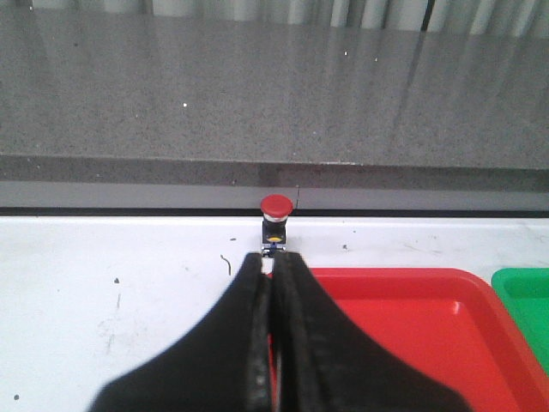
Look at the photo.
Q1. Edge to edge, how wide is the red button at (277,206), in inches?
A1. approx. 1.5 inches

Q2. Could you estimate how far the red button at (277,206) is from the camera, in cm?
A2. approx. 49.2 centimeters

